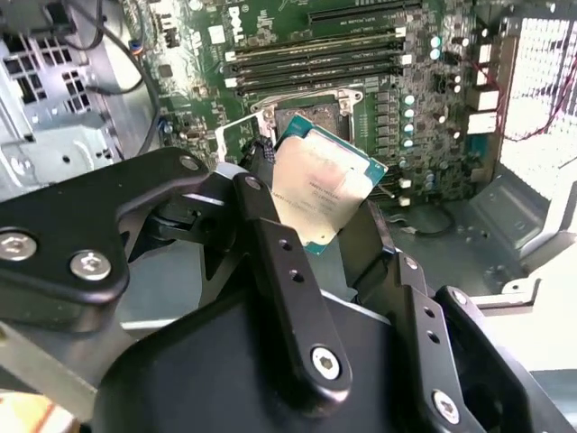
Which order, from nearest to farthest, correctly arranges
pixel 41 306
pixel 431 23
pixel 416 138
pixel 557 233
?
1. pixel 41 306
2. pixel 557 233
3. pixel 431 23
4. pixel 416 138

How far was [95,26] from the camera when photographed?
28.8 centimetres

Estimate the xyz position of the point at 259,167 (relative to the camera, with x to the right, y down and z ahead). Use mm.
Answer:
(-11, -17, 134)

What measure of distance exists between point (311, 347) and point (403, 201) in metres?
0.31

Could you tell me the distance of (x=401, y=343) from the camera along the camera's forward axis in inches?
3.42

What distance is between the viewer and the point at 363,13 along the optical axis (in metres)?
0.29

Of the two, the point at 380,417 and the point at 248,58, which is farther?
the point at 248,58

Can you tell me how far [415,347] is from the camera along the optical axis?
8.1cm

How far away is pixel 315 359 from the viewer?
6.3 cm

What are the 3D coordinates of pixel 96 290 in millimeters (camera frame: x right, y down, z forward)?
(-33, 13, 60)

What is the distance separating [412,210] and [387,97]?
0.394 ft

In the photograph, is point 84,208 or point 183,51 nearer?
point 84,208

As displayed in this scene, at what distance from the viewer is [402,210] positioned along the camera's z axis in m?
0.37

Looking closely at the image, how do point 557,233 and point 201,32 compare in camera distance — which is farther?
point 201,32

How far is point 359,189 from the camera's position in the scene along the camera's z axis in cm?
15.4

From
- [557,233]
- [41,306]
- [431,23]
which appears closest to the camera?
[41,306]

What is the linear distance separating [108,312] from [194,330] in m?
0.02

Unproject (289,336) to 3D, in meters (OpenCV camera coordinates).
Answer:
(0.000, 0.022, 0.065)

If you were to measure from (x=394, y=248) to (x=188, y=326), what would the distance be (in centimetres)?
8.9

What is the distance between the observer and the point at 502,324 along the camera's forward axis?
252mm

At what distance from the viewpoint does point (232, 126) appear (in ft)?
1.13

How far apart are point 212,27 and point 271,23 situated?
0.167ft

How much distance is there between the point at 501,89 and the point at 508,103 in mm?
14
